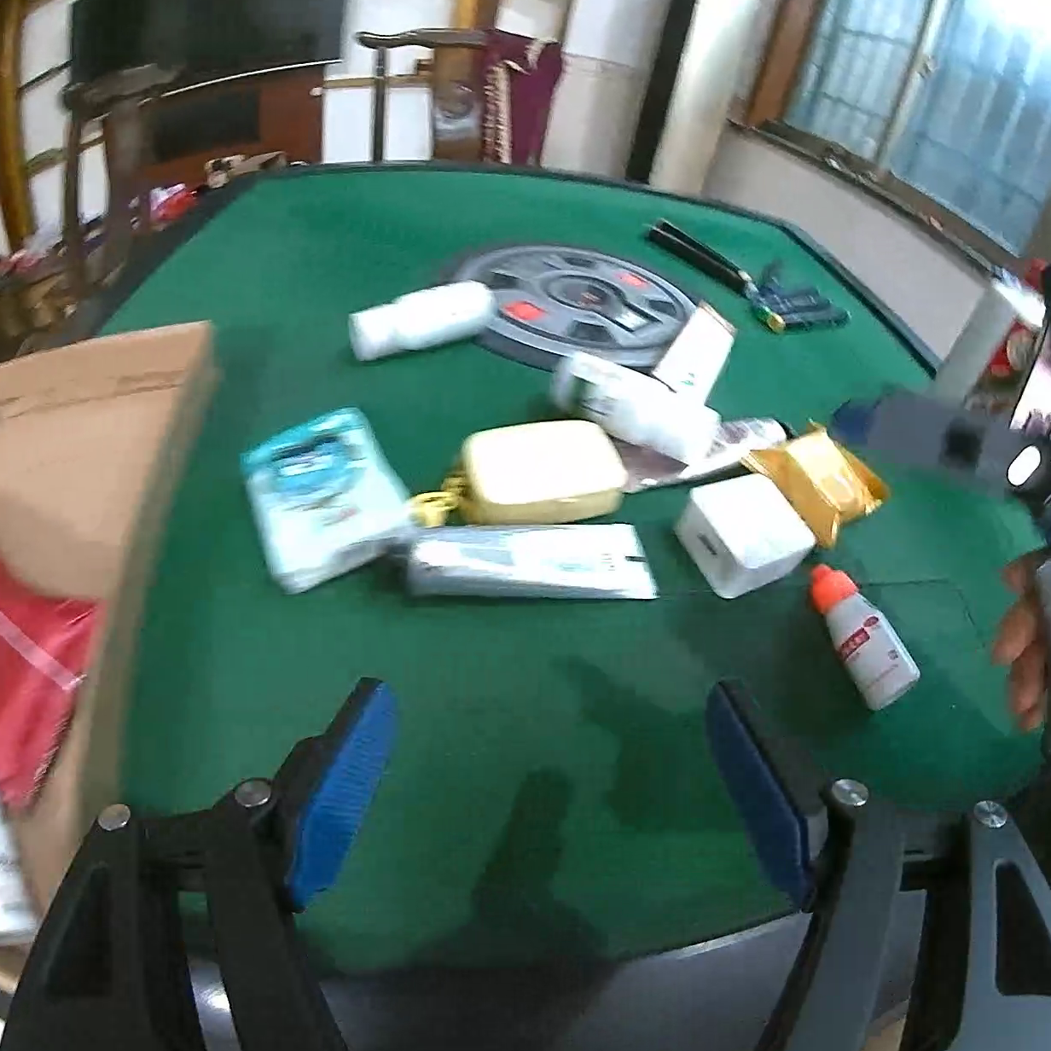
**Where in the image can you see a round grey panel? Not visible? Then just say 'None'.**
<578, 300>

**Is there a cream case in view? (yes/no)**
Yes.

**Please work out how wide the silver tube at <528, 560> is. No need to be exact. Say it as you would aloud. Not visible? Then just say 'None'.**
Twenty-nine millimetres.

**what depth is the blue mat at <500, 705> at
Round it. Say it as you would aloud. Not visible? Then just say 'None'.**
None

